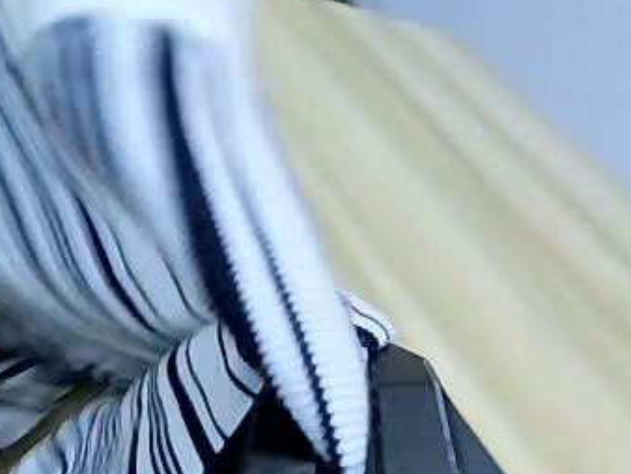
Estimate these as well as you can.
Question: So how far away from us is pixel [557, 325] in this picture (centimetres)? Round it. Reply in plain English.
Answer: The range from the camera to pixel [557, 325] is 44 centimetres.

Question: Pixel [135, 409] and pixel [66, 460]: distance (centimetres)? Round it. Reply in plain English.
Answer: A straight line from pixel [135, 409] to pixel [66, 460] would be 6 centimetres long.

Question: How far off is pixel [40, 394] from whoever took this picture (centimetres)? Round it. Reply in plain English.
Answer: Pixel [40, 394] appears at a camera distance of 19 centimetres.

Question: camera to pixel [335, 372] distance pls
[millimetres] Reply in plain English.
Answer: Along the camera's viewing axis, pixel [335, 372] is 64 millimetres out.

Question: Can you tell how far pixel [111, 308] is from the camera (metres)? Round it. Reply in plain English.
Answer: Pixel [111, 308] sits 0.13 metres from the camera.

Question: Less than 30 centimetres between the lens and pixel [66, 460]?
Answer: Yes

